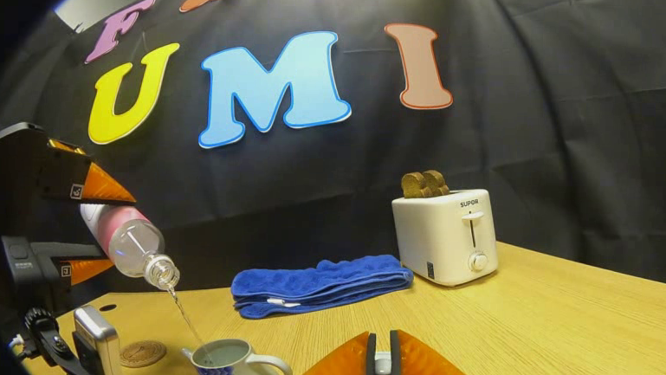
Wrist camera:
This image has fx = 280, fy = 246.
Input: What's the distance to the spot at pixel (442, 202) from the camera position (mm)? A rough figure will do.
Output: 387 millimeters
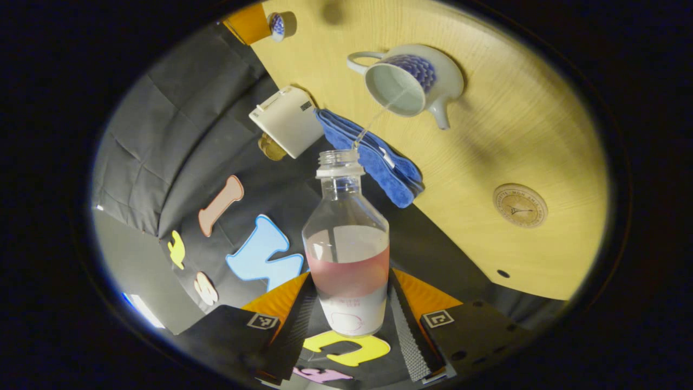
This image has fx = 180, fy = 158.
Input: What's the distance to the spot at pixel (245, 181) from the camera position (mm)? A rough figure will do.
Output: 600 millimeters
